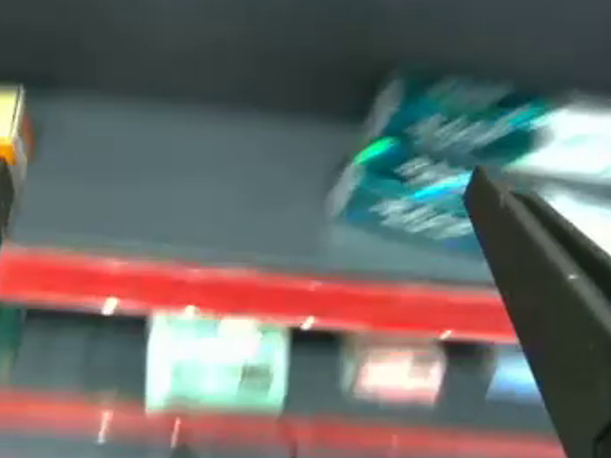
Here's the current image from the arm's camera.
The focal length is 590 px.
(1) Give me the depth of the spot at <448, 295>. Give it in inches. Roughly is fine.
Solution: 17 inches.
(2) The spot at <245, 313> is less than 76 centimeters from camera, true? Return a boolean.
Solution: true
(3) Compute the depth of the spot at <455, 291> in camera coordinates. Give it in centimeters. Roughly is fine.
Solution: Roughly 43 centimeters.
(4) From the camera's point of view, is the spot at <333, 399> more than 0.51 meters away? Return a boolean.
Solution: true
